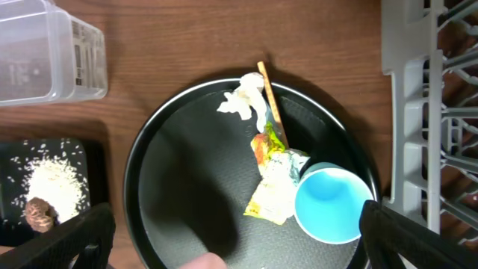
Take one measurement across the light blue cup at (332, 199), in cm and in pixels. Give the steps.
Real size ≈ 7.6 cm
Edges: (319, 239), (343, 169)
Size in the image = sqrt((343 - 319)^2 + (239 - 169)^2) = 74 px
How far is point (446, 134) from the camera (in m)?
0.27
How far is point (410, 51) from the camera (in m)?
0.23
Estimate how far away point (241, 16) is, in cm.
33.4
